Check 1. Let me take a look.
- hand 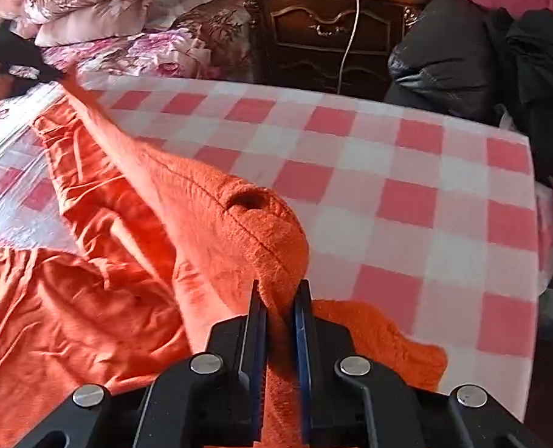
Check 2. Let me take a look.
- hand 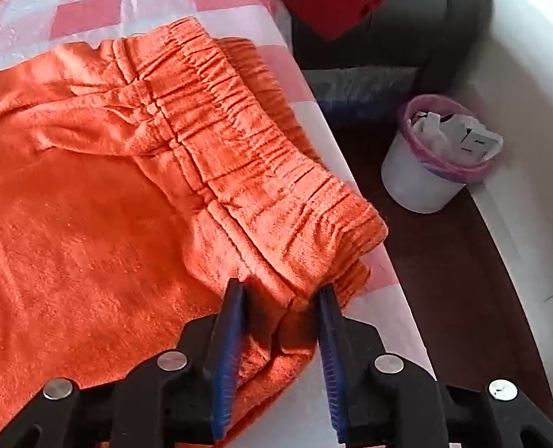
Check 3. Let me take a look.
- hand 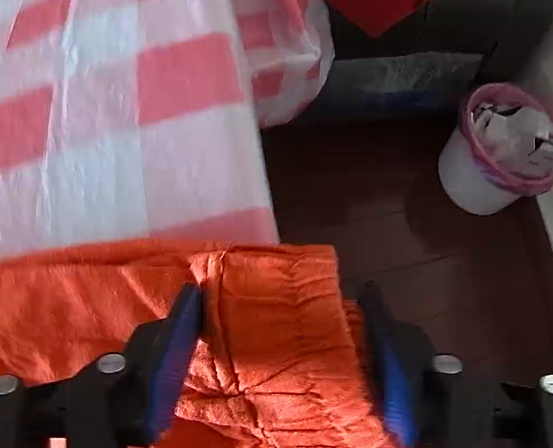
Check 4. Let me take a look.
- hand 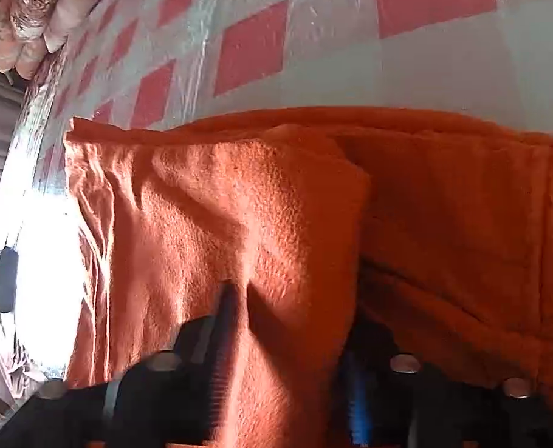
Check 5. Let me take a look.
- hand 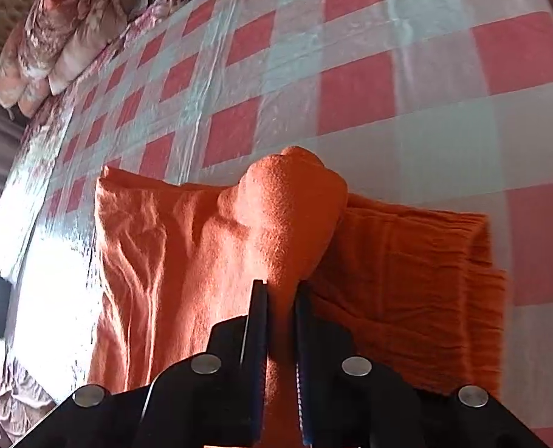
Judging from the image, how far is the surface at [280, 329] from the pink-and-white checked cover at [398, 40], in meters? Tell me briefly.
Looks like 0.207 metres.
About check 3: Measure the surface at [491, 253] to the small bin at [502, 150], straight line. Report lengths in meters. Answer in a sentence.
My estimate is 0.275 metres.
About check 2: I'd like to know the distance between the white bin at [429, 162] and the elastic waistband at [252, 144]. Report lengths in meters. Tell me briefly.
Roughly 0.688 metres in a straight line.
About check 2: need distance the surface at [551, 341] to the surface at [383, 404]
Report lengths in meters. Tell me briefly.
About 0.946 metres, straight-line.
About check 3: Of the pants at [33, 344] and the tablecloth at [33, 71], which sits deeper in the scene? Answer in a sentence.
The tablecloth is more distant.
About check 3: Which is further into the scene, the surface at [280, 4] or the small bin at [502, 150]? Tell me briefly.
the small bin at [502, 150]
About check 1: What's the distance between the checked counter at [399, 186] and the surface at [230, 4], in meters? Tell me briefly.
Roughly 1.158 metres.
